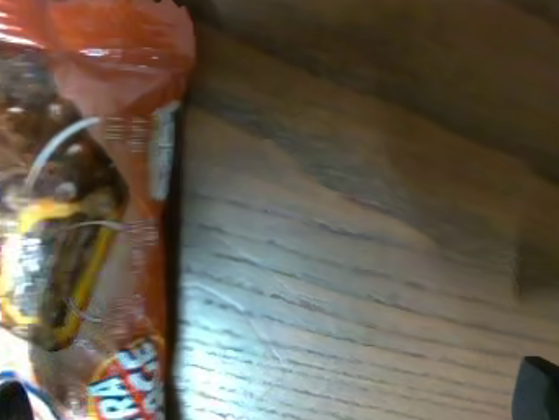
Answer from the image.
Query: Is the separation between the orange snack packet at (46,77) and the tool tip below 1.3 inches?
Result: no
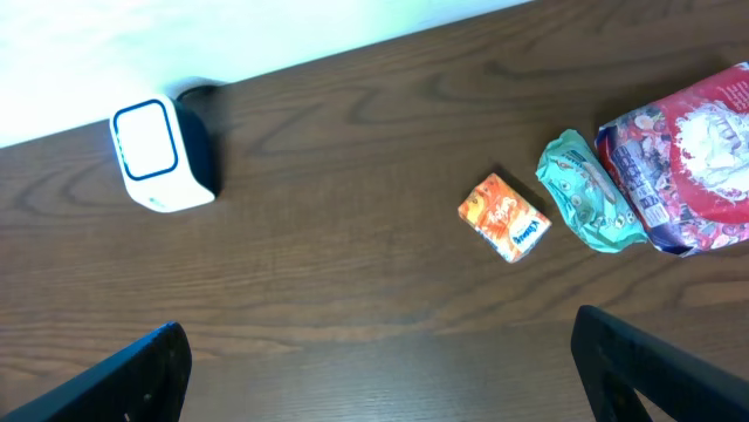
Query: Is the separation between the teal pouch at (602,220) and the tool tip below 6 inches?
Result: no
